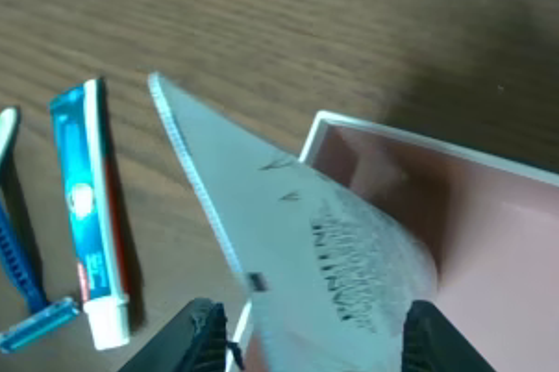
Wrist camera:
Prompt: Any idea how wide the Pantene tube at (x=76, y=106) is?
Response: Roughly 0.024 m

Prompt: Please tell me the depth of the frosted cap at (x=104, y=310) as seen from the camera.
Response: Roughly 0.294 m

Prompt: For this image, determine the depth of the Pantene tube at (x=76, y=106).
Response: Roughly 0.336 m

